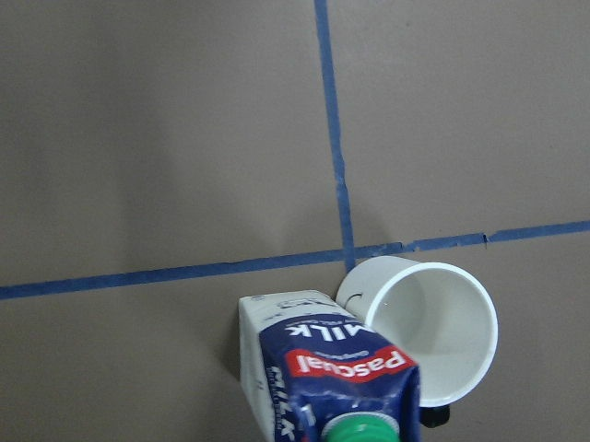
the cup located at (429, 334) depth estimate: 356 millimeters
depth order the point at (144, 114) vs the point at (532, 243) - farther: The point at (532, 243)
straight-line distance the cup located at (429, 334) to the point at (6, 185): 357 millimeters
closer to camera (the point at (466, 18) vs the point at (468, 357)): The point at (468, 357)
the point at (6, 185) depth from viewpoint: 332 millimeters
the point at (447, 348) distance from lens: 338 millimeters
